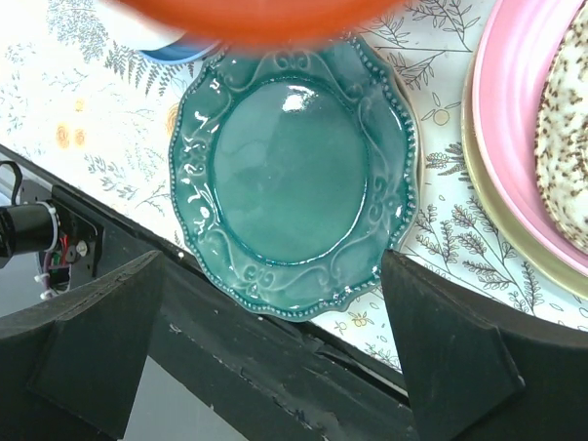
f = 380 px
- the pink plate at (536, 6) lateral position vs fingertips (centimetres): right by 12.5
- L/R offset to the cream-rimmed plate at (552, 267) (centimetres): right by 14.0
- gap fingertips the cream plate at (563, 114) (centimetres): 15.4
